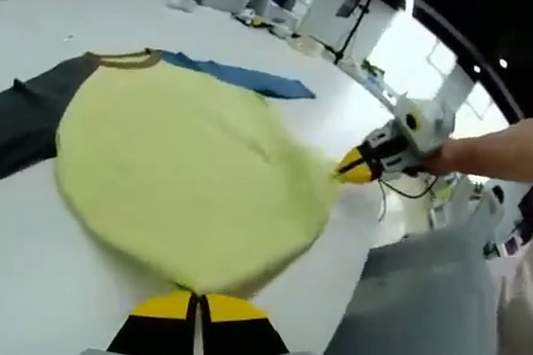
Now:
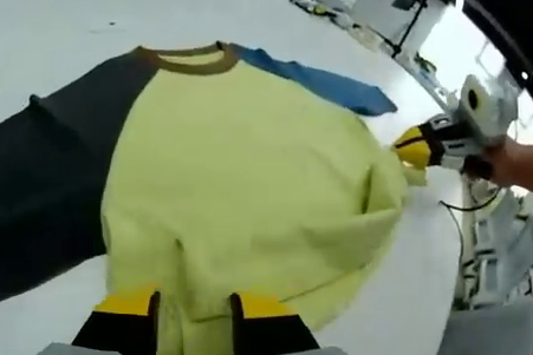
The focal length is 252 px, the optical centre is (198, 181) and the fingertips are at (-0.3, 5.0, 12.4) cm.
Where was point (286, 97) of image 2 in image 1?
[200, 85]
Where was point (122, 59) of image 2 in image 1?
[74, 60]
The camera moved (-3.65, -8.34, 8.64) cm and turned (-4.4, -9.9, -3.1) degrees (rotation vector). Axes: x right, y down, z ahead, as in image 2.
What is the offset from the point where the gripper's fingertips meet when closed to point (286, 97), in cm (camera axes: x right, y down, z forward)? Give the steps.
Match in image 1: (200, 85)
Lens distortion: too large to triangulate
Estimated depth ≈ 27.4 cm
Right of the camera ≈ 10.4 cm
Down from the camera ≈ -10.0 cm
From the fingertips = (right, down, depth) - fingertips = (10.4, -10.0, 27.4) - (-0.3, 5.0, 12.4) = (10.7, -15.0, 15.0) cm
Would the fingertips close on that exact spot? no
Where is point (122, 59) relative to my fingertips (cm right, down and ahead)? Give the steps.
Match in image 1: (74, 60)
Lens distortion: too large to triangulate
Estimated depth ≈ 23.4 cm
Right of the camera ≈ -8.1 cm
Down from the camera ≈ -12.8 cm
From the fingertips = (right, down, depth) - fingertips = (-8.1, -12.8, 23.4) - (-0.3, 5.0, 12.4) = (-7.8, -17.8, 11.0) cm
Would the fingertips close on that exact spot? no
